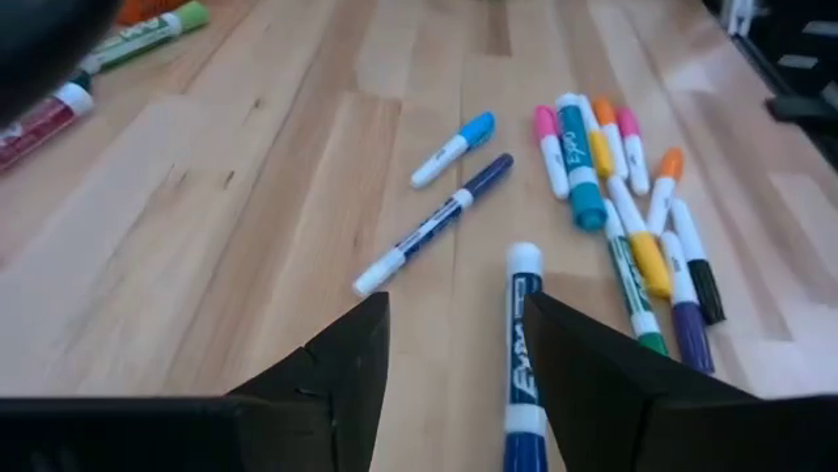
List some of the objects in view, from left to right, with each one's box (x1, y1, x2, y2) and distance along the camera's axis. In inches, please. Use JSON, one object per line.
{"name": "red marker", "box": [0, 75, 94, 170], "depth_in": 10.3}
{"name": "teal marker", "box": [69, 69, 93, 93], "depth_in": 11.4}
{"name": "green marker", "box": [80, 1, 208, 75], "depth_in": 12.6}
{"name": "blue marker", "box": [354, 153, 513, 296], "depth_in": 8.7}
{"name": "blue marker", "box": [411, 111, 495, 189], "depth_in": 11.1}
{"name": "blue marker", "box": [504, 243, 547, 472], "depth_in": 6.6}
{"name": "pink marker", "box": [534, 105, 570, 199], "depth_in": 11.7}
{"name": "blue marker", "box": [556, 93, 606, 232], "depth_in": 9.7}
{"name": "yellow marker", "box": [579, 94, 614, 178], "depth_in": 10.9}
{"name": "orange marker", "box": [593, 97, 628, 180], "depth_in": 12.3}
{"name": "green marker", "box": [604, 199, 668, 355], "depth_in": 7.9}
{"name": "yellow marker", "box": [608, 176, 672, 298], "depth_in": 8.9}
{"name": "pink marker", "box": [617, 108, 649, 195], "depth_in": 11.7}
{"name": "orange marker", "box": [647, 147, 683, 236], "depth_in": 10.9}
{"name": "purple marker", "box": [661, 231, 715, 374], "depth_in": 8.2}
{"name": "black marker", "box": [670, 198, 725, 325], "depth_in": 8.7}

